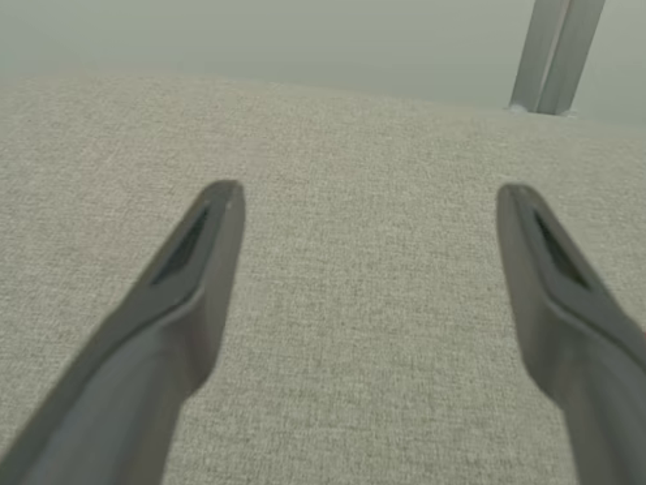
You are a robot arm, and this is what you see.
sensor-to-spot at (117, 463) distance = 0.07 meters
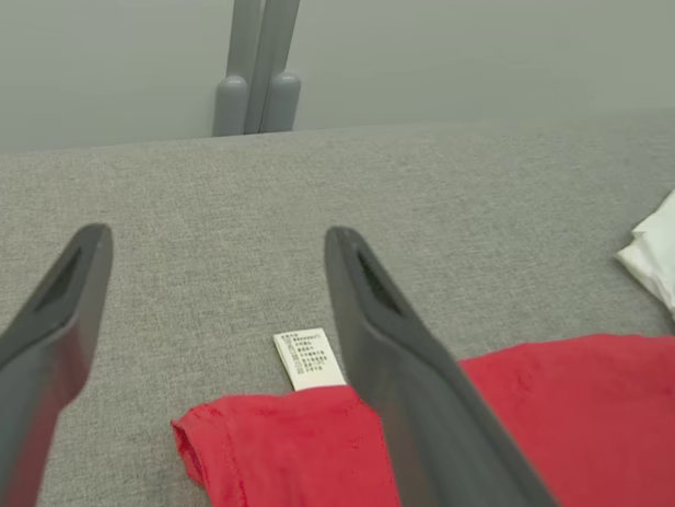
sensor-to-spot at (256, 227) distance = 0.30 meters
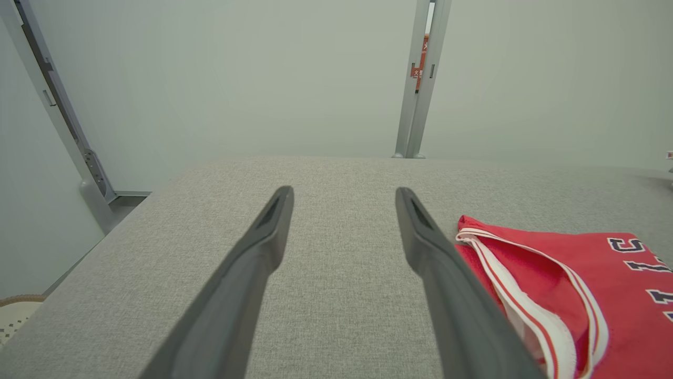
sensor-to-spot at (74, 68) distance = 0.68 meters
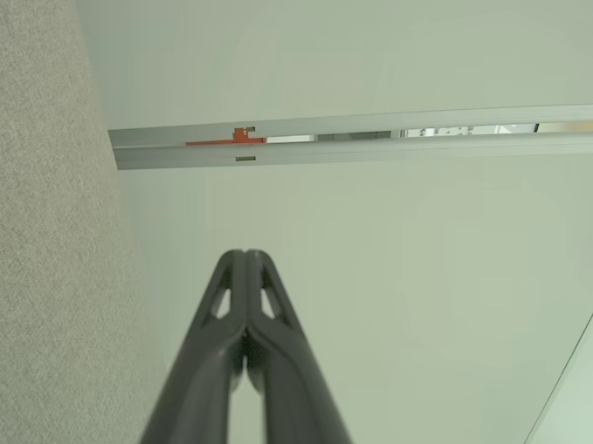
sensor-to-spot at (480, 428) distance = 1.18 meters
